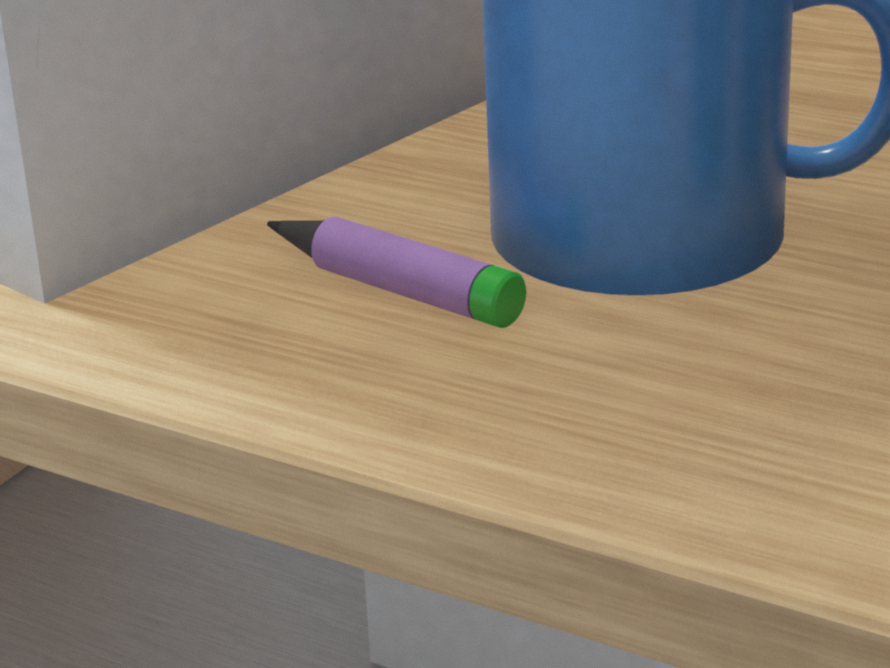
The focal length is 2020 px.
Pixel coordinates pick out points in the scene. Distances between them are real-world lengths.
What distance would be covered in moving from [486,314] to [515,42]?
78 mm

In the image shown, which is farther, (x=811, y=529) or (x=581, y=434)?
(x=581, y=434)

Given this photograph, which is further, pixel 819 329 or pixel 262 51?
pixel 262 51

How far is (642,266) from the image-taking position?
590mm

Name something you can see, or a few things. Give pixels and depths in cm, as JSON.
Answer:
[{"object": "marker", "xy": [409, 268], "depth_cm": 58.7}]

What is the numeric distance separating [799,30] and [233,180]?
257 millimetres

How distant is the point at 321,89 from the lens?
67.0 centimetres

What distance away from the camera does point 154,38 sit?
608 mm

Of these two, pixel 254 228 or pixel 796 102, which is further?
pixel 796 102

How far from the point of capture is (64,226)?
60.3 centimetres

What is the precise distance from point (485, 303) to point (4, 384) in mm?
138

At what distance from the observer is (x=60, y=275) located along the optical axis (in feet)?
1.993

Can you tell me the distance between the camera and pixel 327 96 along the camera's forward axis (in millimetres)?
673

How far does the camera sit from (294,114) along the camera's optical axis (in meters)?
0.663

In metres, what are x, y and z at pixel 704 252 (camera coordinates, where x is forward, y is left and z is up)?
(0.591, -0.076, 0.024)

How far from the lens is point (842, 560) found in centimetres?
47.1

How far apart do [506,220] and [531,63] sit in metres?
0.056

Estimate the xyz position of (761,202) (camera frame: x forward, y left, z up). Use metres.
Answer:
(0.597, -0.094, 0.039)
